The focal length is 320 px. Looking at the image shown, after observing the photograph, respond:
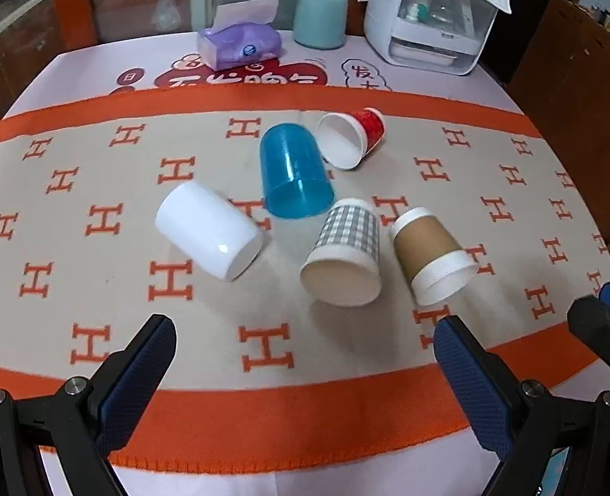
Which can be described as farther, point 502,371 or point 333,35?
point 333,35

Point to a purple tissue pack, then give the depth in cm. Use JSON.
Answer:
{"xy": [239, 43], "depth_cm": 48.0}

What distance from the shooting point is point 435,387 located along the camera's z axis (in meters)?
0.28

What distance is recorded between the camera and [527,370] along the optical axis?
0.29 meters

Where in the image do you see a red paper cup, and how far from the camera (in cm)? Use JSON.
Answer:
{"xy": [353, 134], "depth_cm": 37.0}

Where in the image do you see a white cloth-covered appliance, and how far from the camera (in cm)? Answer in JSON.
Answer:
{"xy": [429, 9], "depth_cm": 47.9}

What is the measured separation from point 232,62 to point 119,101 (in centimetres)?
20.8

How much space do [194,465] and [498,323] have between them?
344 mm

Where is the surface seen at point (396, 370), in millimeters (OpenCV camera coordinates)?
(87, 117, 285)

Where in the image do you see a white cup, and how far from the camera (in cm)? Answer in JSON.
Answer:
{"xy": [207, 237], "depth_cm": 27.6}

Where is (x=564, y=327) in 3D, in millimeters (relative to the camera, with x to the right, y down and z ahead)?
(348, 113, 324)

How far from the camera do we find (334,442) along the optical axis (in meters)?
0.24

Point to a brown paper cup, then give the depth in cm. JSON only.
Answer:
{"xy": [432, 256], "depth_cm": 28.5}

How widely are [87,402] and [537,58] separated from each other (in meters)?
2.49

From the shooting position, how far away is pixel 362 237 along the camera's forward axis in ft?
0.92

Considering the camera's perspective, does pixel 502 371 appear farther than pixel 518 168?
No

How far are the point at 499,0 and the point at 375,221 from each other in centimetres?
58.2

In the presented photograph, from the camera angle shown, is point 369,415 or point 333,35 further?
point 333,35

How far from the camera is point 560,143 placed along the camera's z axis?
1472mm

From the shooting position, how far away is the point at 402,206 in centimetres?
38.7

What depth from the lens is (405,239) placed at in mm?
312

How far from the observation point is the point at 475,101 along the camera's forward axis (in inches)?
22.41

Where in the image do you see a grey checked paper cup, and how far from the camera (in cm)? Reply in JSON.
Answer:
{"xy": [344, 253], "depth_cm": 26.4}
